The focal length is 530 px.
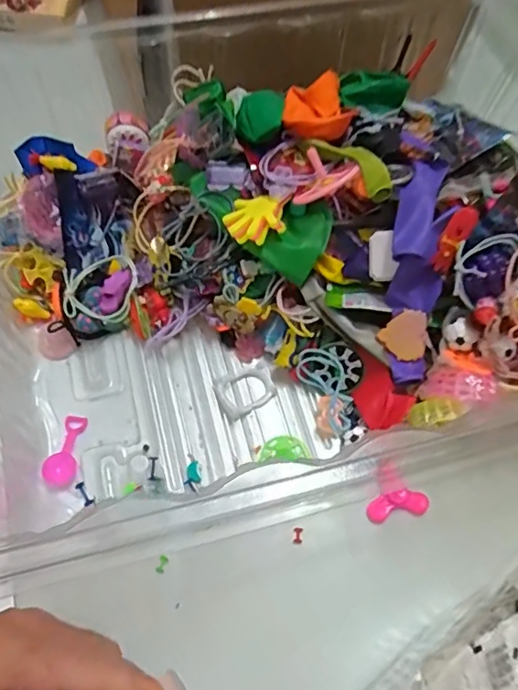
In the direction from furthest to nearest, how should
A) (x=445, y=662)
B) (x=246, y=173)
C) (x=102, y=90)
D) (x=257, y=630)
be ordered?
(x=102, y=90) > (x=246, y=173) > (x=257, y=630) > (x=445, y=662)

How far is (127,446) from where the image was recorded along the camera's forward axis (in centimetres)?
36.5

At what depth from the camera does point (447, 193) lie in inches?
13.43

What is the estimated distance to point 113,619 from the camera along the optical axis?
12.61 inches

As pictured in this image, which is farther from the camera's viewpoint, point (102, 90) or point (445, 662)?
point (102, 90)

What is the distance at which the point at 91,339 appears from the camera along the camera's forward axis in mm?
398

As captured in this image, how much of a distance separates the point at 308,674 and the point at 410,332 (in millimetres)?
222

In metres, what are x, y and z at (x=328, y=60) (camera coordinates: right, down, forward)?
(0.054, -0.223, 0.417)

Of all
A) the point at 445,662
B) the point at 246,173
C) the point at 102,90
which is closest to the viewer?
the point at 445,662

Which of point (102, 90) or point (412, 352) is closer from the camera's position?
point (412, 352)

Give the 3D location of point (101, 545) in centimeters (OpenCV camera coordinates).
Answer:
(-6.3, 8.0, 21.3)

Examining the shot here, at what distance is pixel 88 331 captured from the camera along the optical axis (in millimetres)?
394

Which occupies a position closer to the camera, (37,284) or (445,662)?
(445,662)

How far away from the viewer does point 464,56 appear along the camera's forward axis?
0.475 m

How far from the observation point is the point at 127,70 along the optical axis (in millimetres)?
415

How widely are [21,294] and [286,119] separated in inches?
9.04

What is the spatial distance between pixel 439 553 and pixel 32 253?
354 mm

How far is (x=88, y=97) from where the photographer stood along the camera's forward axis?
16.84 inches

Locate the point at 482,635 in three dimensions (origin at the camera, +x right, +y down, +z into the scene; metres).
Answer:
(0.124, 0.161, 0.294)

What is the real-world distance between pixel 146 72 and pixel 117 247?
0.451 ft

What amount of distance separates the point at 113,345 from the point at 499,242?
0.904 ft

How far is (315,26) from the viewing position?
1.300ft

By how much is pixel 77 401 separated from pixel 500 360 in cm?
28.4
